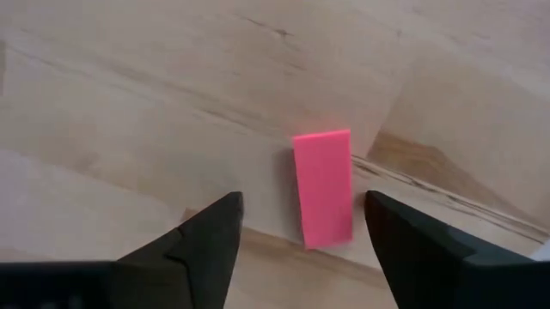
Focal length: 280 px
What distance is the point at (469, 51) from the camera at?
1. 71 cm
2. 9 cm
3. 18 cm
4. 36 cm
2
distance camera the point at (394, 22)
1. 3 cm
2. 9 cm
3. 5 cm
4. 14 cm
2
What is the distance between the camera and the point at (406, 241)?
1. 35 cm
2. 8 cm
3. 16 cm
2
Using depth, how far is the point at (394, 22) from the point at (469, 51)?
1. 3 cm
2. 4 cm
1
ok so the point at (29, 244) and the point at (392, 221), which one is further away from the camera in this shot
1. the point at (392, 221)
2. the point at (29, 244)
2
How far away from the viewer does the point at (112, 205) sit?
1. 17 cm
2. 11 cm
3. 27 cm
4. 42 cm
2
